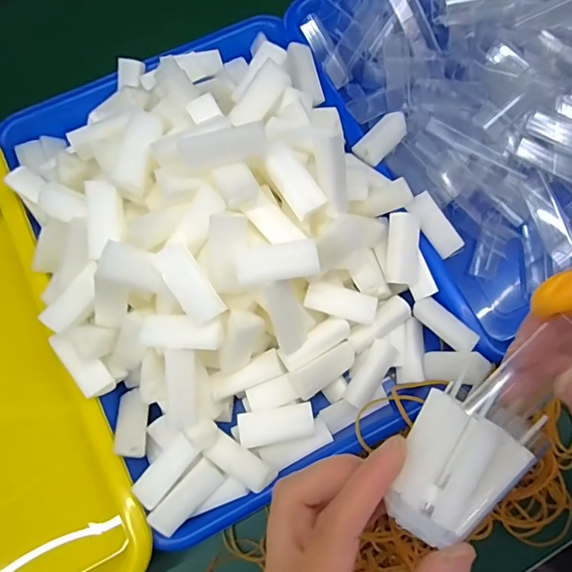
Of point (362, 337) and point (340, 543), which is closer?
point (340, 543)

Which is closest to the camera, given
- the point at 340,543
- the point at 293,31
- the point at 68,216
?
the point at 340,543

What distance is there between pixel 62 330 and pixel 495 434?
24.4 cm

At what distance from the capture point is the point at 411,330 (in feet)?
1.032

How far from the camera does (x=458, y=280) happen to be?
0.329 meters

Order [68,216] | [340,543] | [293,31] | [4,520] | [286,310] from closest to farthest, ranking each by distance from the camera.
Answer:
[340,543] < [286,310] < [68,216] < [293,31] < [4,520]

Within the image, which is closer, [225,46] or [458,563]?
[458,563]

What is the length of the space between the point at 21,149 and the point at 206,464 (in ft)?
0.897

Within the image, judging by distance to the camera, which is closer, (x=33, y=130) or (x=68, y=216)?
(x=68, y=216)

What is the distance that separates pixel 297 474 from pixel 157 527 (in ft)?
0.430

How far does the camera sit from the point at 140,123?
29.5 centimetres

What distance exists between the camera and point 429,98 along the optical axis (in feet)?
1.181

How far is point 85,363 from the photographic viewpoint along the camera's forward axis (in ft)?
0.965

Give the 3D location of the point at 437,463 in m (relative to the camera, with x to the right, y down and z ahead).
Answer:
(0.063, 0.073, 0.183)

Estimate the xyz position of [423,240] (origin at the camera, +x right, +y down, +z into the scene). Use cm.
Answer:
(9.5, -3.0, 31.3)

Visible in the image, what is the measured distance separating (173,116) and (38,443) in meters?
0.374

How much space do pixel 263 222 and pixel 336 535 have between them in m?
0.170

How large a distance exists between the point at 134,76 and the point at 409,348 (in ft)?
0.935

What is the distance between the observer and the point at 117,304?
0.292 m

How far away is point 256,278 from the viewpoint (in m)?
0.262

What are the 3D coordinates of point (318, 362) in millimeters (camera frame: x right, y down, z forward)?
(22, 48, 289)

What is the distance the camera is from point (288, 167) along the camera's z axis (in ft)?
0.899

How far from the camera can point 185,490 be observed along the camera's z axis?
0.290 metres
